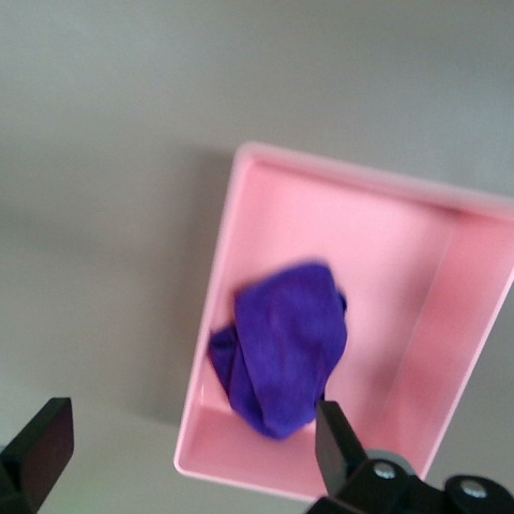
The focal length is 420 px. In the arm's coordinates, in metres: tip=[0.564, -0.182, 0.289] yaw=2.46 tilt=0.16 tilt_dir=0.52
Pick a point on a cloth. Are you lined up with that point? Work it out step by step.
Cloth: at (274, 358)
Going straight down, the gripper lands at: (224, 268)
Error right in the picture ≈ 0.050 m
Error up in the picture ≈ -0.125 m
Picture right, in the arm's axes = (cos(yaw), sin(yaw)) = (cos(2.46), sin(2.46)) = (-0.777, 0.630)
Picture up, in the arm's axes = (-sin(yaw), cos(yaw)) = (-0.630, -0.777)
Move = error right · picture right + error up · picture up = 0.050 · (-0.777, 0.630) + (-0.125) · (-0.630, -0.777) = (0.040, 0.129) m
New position = tip + move = (0.564, -0.182) + (0.040, 0.129) = (0.604, -0.053) m
Distance to move = √(0.040² + 0.129²) = 0.135 m
Lined up (within 0.02 m)? 0.135 ≥ 0.02, so no
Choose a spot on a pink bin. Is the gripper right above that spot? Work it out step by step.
Pink bin: at (424, 256)
Going straight down, the gripper lands at: (224, 268)
Error right in the picture ≈ 0.208 m
Error up in the picture ≈ -0.014 m (as if seen from straight overhead; perspective puts the point's pixel above the landing spot)
Picture right, in the arm's axes = (cos(yaw), sin(yaw)) = (cos(2.46), sin(2.46)) = (-0.777, 0.630)
Picture up, in the arm's axes = (-sin(yaw), cos(yaw)) = (-0.630, -0.777)
Move = error right · picture right + error up · picture up = 0.208 · (-0.777, 0.630) + (-0.014) · (-0.630, -0.777) = (-0.153, 0.142) m
New position = tip + move = (0.564, -0.182) + (-0.153, 0.142) = (0.411, -0.040) m
Distance to move = √((-0.153)² + 0.142²) = 0.209 m
Lined up (within 0.02 m)? 0.209 ≥ 0.02, so no
